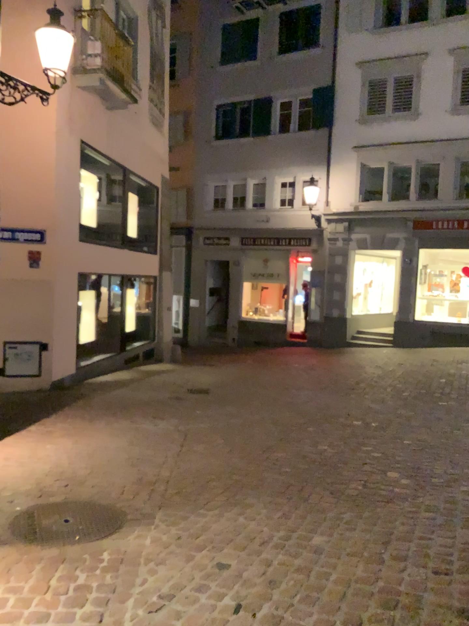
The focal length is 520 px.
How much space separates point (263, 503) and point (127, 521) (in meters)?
0.87

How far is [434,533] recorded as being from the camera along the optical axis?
2.82m

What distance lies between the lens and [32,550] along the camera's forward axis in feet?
9.15

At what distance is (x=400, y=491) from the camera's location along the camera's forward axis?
11.4 ft

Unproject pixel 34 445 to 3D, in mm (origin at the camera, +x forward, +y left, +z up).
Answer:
(4754, 1813, -1262)

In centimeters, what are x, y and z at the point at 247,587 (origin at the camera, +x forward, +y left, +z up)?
(241, -6, -129)

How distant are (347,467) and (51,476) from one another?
2.26 meters

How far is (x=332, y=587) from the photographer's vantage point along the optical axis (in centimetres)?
236

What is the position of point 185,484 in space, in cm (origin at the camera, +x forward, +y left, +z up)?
(385, 35, -131)

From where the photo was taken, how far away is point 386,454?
429 centimetres

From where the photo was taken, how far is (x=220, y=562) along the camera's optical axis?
2641mm

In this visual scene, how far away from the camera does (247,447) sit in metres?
4.79

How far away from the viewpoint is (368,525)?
2959 millimetres

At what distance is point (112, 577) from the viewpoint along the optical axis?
2543 mm
